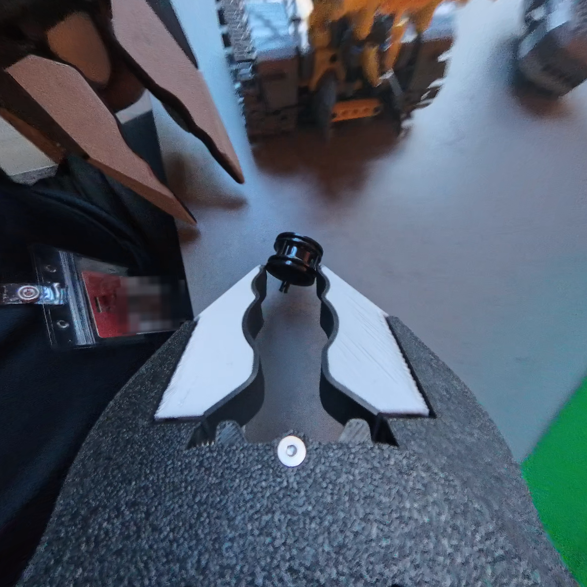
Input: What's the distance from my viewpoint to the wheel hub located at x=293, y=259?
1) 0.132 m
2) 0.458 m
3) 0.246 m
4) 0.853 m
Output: 1
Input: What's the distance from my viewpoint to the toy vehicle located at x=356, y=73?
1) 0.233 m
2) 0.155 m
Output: 2
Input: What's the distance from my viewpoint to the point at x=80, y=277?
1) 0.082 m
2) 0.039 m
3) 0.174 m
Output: 3
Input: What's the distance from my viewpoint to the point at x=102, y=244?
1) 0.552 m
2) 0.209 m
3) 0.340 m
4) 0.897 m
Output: 2
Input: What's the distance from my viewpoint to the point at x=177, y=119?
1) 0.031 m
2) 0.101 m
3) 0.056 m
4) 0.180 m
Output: 4
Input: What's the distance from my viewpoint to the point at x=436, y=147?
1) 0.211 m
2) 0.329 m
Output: 1
